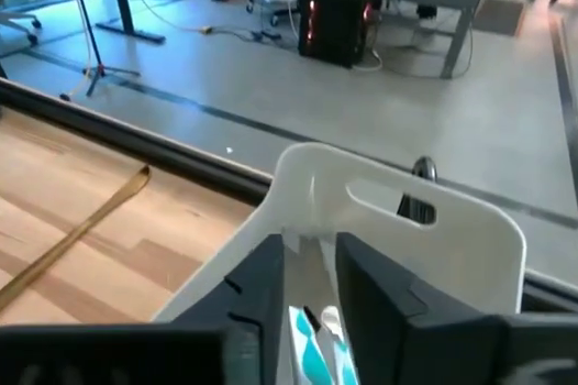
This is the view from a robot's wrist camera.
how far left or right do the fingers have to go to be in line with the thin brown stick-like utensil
left: 190 millimetres
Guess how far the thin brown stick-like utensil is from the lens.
228 millimetres
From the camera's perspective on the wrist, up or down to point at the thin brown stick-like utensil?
down
